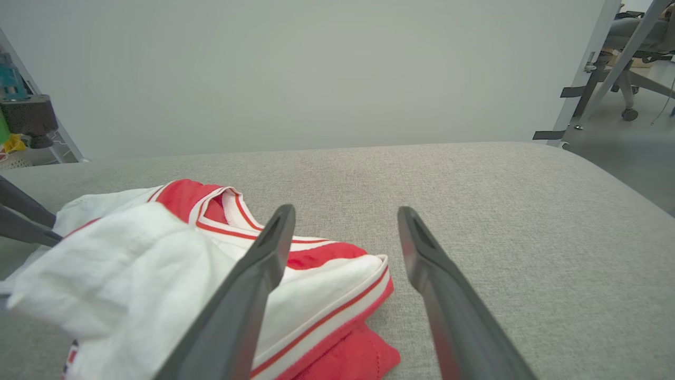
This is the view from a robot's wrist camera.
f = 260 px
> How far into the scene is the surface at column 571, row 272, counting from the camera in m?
0.184
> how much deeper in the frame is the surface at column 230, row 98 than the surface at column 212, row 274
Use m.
0.444
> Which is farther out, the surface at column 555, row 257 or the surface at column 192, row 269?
surface at column 555, row 257
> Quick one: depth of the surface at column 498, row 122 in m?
0.533
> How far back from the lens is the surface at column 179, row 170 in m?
0.343
